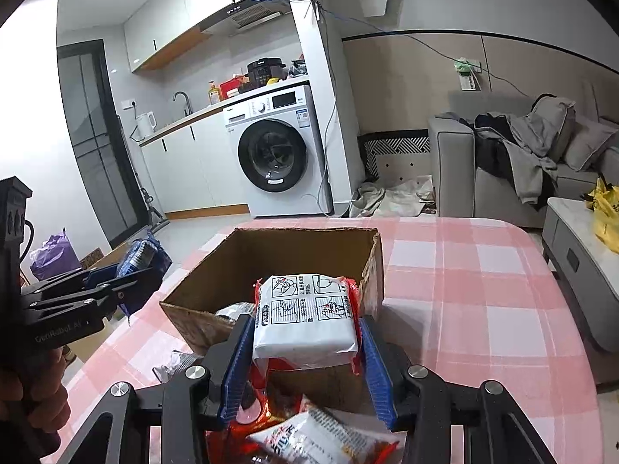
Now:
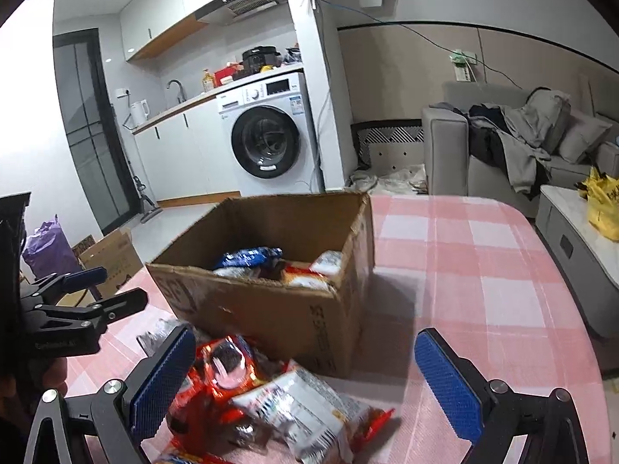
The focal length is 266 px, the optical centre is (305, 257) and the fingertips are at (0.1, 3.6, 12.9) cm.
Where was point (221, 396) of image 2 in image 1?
[238, 431]
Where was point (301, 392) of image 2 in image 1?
[313, 431]
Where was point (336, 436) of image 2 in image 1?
out of view
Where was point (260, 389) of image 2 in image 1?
[275, 428]
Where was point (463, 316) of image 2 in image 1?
[468, 348]
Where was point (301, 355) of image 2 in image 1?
[313, 392]
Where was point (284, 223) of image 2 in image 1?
[296, 259]
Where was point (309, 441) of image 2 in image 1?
out of view
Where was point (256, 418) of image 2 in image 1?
[271, 453]
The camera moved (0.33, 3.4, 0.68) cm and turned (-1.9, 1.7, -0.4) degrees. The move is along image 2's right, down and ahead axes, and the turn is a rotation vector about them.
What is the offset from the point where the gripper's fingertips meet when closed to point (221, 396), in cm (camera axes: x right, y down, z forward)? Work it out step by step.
Match in image 1: (238, 431)
Lens distortion: too large to triangulate
Depth by eye ≈ 20.0 cm
Right of the camera ≈ -7.4 cm
Down from the camera ≈ 12.2 cm
From the fingertips = (right, down, depth) − fingertips = (-7.4, 12.2, 20.0) − (0.1, 3.6, 12.9) = (-7.5, 8.6, 7.1) cm
Between the fingers? no
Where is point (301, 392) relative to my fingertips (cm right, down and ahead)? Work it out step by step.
Match in image 1: (313, 431)
Lens distortion: too large to triangulate
Depth by eye ≈ 17.6 cm
Right of the camera ≈ -0.3 cm
Down from the camera ≈ 9.9 cm
From the fingertips = (right, down, depth) − fingertips = (-0.3, 9.9, 17.6) − (0.1, 3.6, 12.9) = (-0.4, 6.3, 4.7) cm
Between the fingers? no
